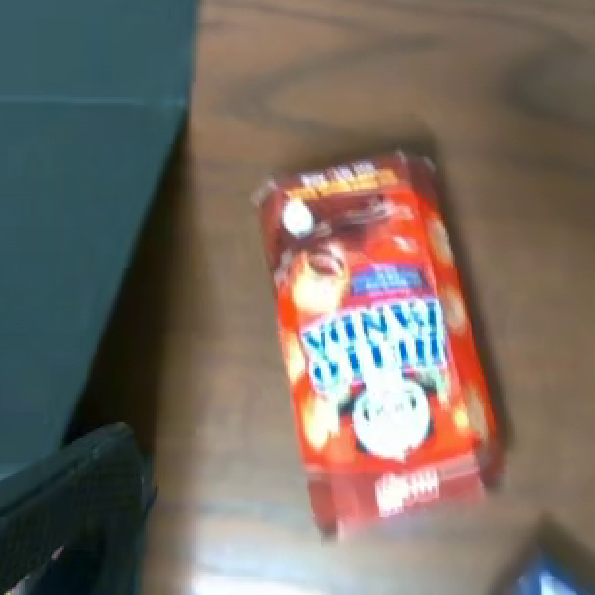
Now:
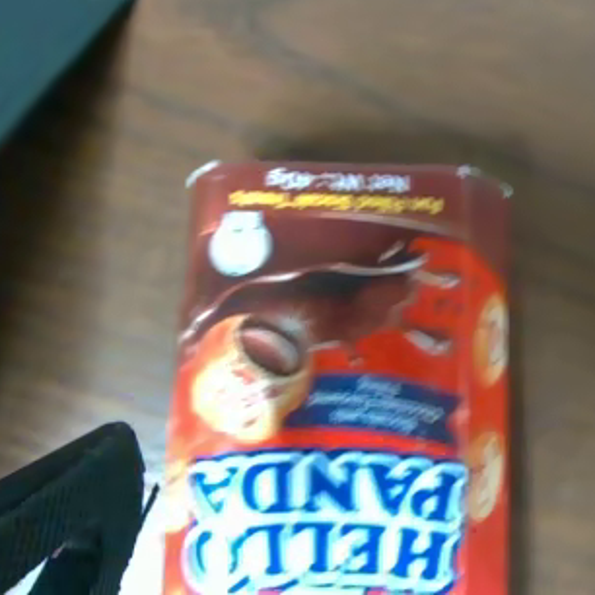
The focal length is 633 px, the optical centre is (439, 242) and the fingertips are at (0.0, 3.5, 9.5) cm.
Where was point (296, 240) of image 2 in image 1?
[324, 209]
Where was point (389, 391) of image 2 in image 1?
[391, 270]
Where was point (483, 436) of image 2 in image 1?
[446, 285]
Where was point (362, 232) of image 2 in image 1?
[357, 196]
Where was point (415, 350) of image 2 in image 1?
[398, 248]
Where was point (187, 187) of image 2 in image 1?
[255, 201]
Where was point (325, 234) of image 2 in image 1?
[338, 202]
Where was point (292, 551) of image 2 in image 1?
[363, 360]
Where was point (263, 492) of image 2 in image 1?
[340, 333]
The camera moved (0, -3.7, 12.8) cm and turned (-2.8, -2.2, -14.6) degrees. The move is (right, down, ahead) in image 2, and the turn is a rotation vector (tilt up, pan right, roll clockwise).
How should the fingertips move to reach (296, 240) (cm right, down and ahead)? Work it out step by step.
Match in image 1: (324, 209)
Lens distortion: small
With the camera's turn undone = (324, 209) rotated by (2.8, 2.2, 14.6) degrees = (364, 154)
Parallax in y = 154 - 240 = -86 px
Pixels from centre = 154 - 242 = -88 px
Depth = (focal length · move down - pixels from centre · move ahead) / parallax = (633 · (-3.7) - (-88) · 12.8) / (-86) = (-2342.1 - (-1126.4)) / (-86) = -1215.7 / (-86) = 14.1 cm
Right of the camera = (x - centre x) · depth / focal length = (296 - 439) · 14.1 / 633 = -3.2 cm
Down from the camera = (y - centre y) · depth / focal length = (240 - 242) · 14.1 / 633 = 0.0 cm
From the fingertips = (right, down, depth) - fingertips = (-3.2, 0.0, 14.1) - (0.0, 3.5, 9.5) = (-3.2, -3.5, 4.6) cm
Between the fingers? no
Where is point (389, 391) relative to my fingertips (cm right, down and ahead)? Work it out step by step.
Match in image 1: (391, 270)
Lens distortion: small
With the camera's turn undone = (391, 270) rotated by (2.8, 2.2, 14.6) degrees = (414, 229)
Parallax in y = 229 - 391 = -162 px
Pixels from centre = 229 - 242 = -13 px
Depth = (focal length · move down - pixels from centre · move ahead) / parallax = (633 · (-3.7) - (-13) · 12.8) / (-162) = (-2342.1 - (-166.4)) / (-162) = -2175.7 / (-162) = 13.4 cm
Right of the camera = (x - centre x) · depth / focal length = (389 - 439) · 13.4 / 633 = -1.1 cm
Down from the camera = (y - centre y) · depth / focal length = (391 - 242) · 13.4 / 633 = 3.2 cm
From the fingertips = (right, down, depth) - fingertips = (-1.1, 3.2, 13.4) - (0.0, 3.5, 9.5) = (-1.1, -0.3, 3.9) cm
Between the fingers? no
